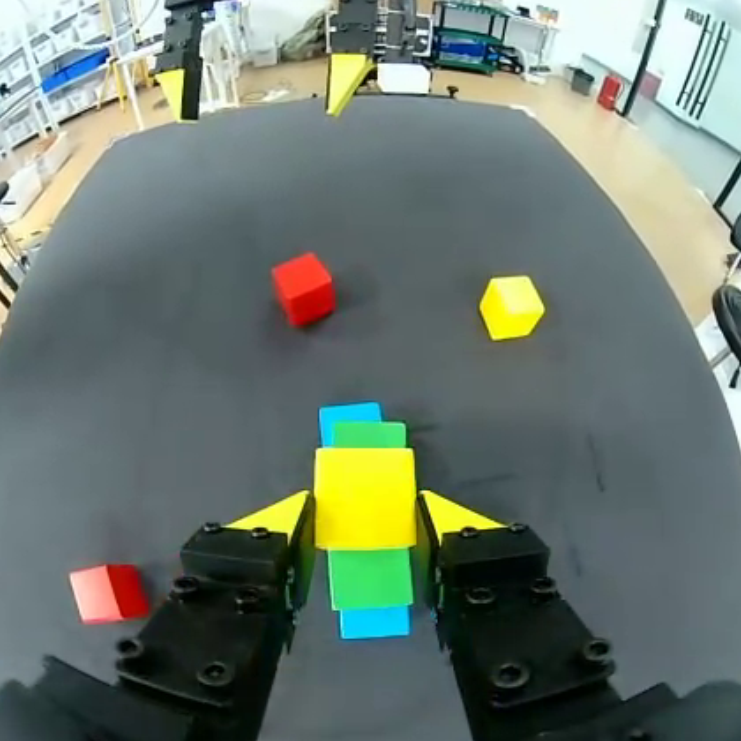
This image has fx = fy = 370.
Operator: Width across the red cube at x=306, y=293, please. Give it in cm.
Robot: 3.5 cm
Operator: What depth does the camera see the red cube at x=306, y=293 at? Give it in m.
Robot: 0.222 m
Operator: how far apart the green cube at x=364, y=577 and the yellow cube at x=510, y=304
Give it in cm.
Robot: 17.9 cm
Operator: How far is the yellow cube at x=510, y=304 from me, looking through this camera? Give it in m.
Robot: 0.224 m
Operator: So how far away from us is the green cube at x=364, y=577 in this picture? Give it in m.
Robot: 0.118 m
